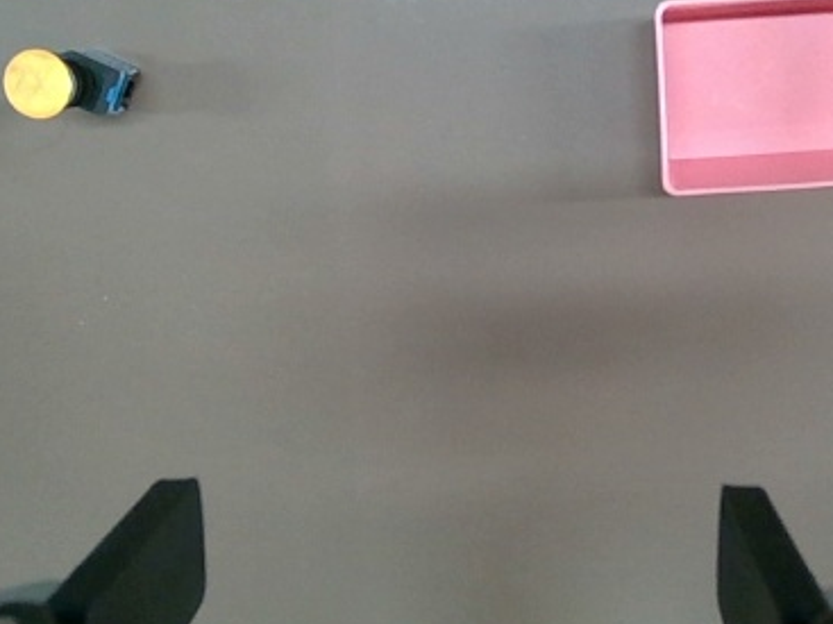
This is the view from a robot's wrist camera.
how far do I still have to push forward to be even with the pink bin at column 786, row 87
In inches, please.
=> About 15.6 inches.
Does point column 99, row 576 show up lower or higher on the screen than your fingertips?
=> Lower.
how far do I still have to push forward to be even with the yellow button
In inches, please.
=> About 13.3 inches.
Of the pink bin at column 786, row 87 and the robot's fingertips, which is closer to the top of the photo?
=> The pink bin at column 786, row 87.
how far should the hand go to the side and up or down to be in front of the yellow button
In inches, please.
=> 10.2 inches left and 3.0 inches up.
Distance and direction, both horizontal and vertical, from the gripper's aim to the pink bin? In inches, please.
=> 7.0 inches right and 3.0 inches up.
